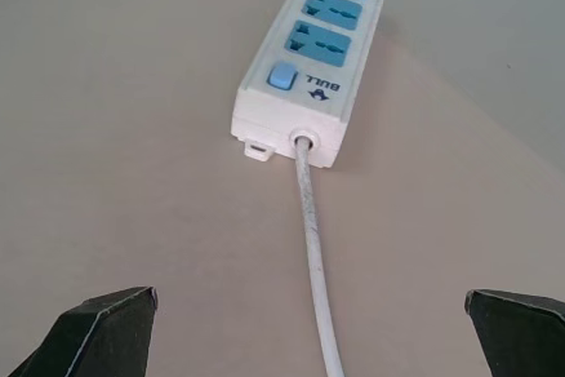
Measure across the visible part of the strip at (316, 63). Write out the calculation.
Real size ~ 5.6 cm
Opposite edges: (260, 47), (360, 77)
Apparent size = sqrt((360 - 260)**2 + (77 - 47)**2) = 104 px
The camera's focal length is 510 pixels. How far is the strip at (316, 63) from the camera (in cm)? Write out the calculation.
Distance from the camera = focal length * real size / apparent size = 510 * 5.6 / 104 = 27.5 cm
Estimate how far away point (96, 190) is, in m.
0.262
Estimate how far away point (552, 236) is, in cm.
30.7
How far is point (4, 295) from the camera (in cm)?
21.9
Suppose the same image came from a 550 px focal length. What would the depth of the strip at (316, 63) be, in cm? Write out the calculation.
Distance from the camera = focal length * real size / apparent size = 550 * 5.6 / 104 = 29.6 cm
